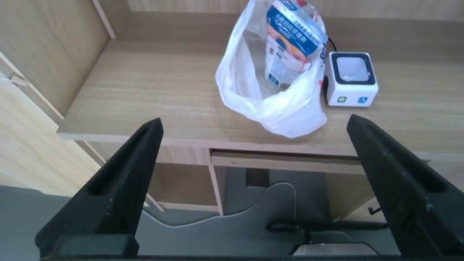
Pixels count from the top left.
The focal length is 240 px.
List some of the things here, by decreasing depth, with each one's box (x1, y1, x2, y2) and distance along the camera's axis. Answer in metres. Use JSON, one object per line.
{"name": "blue snack package", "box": [265, 0, 328, 91], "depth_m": 0.460}
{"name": "white plastic bag", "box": [215, 0, 327, 138], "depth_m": 0.434}

